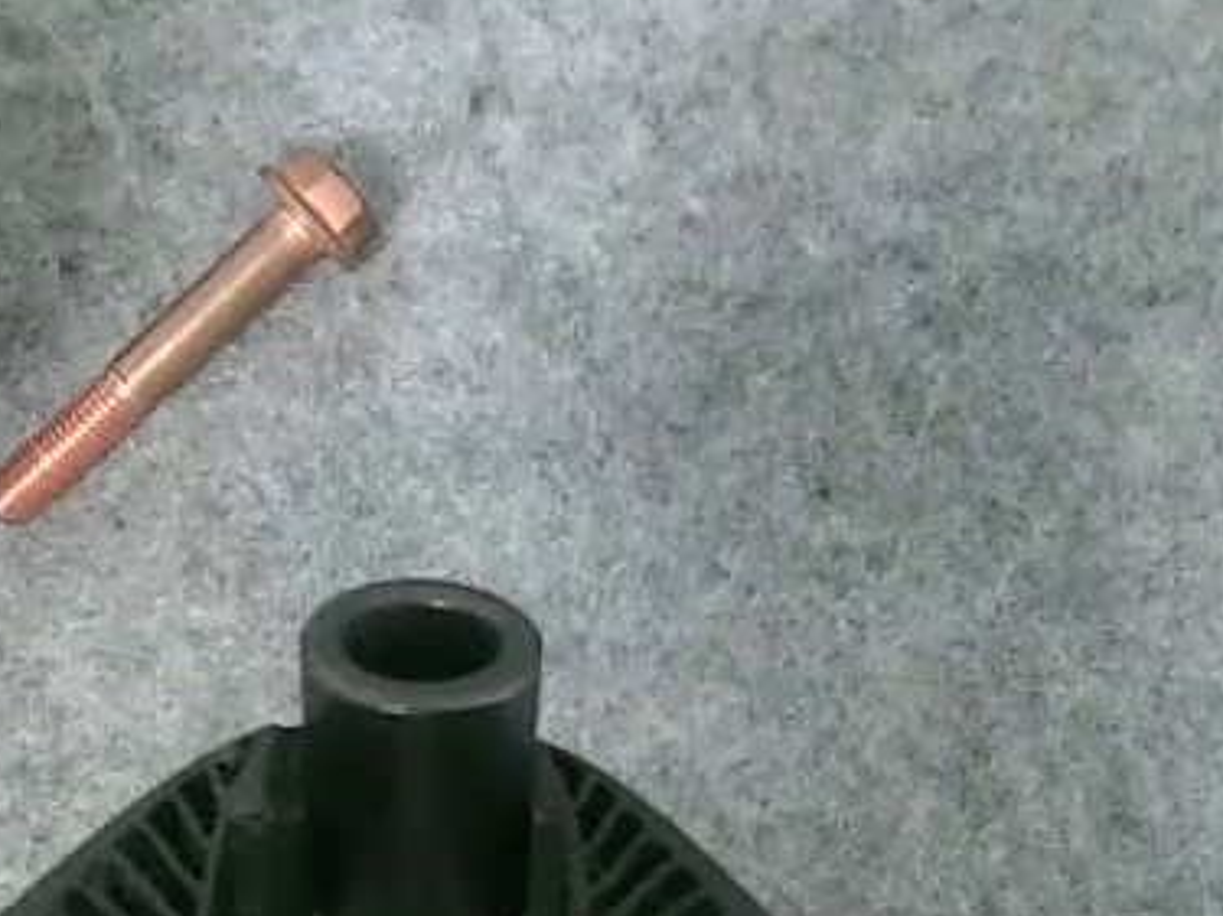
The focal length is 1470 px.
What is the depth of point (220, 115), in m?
0.238
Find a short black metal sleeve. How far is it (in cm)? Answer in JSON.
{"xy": [386, 810], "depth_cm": 11.8}
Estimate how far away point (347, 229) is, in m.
0.221
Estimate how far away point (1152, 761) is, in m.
0.218
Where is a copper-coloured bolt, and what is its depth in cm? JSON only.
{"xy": [321, 216], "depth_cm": 22.0}
